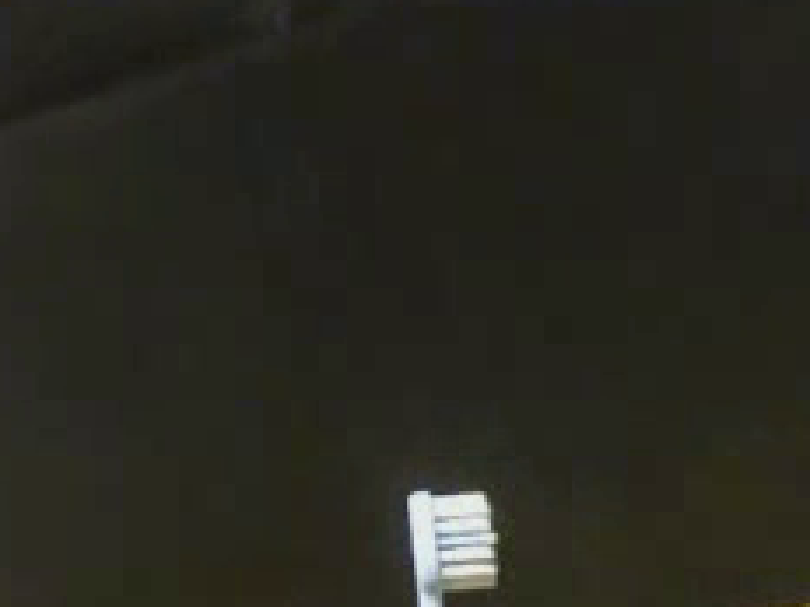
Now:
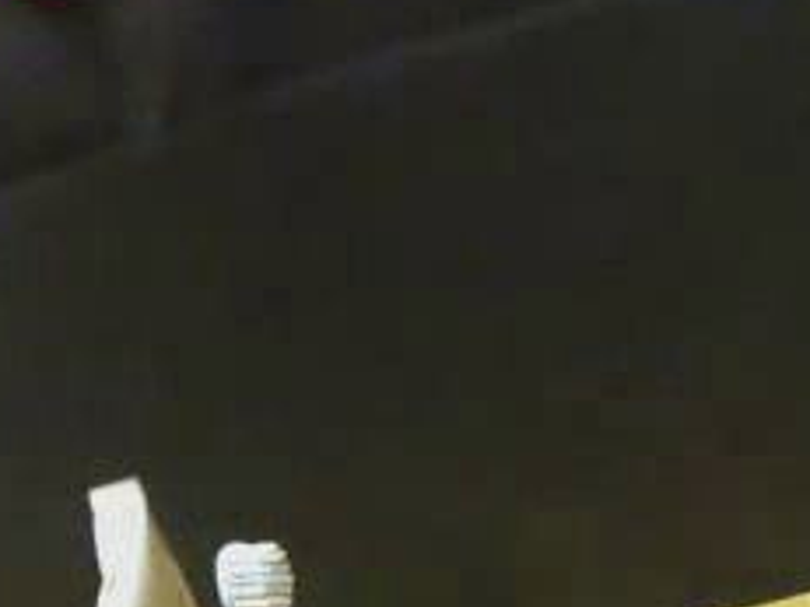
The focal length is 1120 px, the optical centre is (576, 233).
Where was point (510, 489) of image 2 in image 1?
[665, 446]
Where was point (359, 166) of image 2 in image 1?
[522, 73]
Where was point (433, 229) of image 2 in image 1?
[602, 147]
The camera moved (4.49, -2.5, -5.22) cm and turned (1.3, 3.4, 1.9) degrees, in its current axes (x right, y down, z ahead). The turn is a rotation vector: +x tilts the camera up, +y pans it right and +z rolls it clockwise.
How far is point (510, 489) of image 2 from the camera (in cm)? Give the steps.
Same point in image 1: (665, 446)
Lens distortion: too large to triangulate
Depth by eye ≈ 51.4 cm
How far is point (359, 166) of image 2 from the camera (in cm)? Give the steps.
Same point in image 1: (522, 73)
Lens distortion: too large to triangulate
Depth by eye ≈ 46.9 cm
